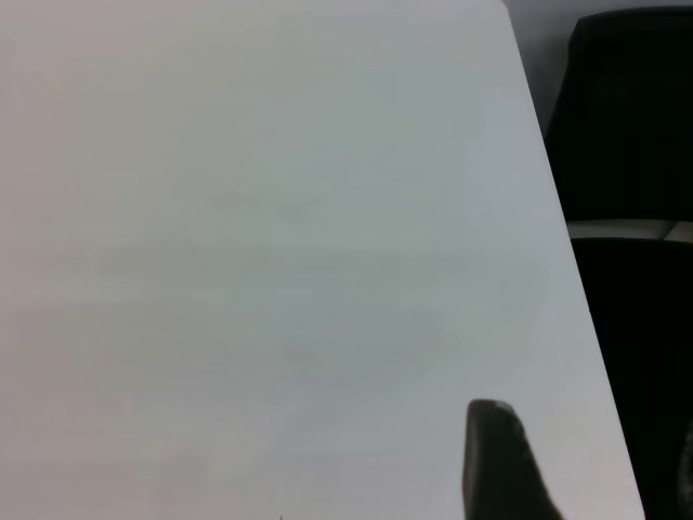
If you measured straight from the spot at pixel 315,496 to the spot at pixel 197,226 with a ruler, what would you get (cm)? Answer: roughly 23.8 centimeters
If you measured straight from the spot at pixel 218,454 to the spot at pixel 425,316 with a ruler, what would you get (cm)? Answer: roughly 18.9 centimeters
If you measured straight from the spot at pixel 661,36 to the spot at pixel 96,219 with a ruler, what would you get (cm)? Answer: roughly 69.7 centimeters
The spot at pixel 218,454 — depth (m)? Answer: Close to 0.455 meters.
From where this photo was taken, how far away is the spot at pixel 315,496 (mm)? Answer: Its depth is about 447 millimeters.
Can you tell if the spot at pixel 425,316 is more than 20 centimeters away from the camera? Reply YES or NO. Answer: YES
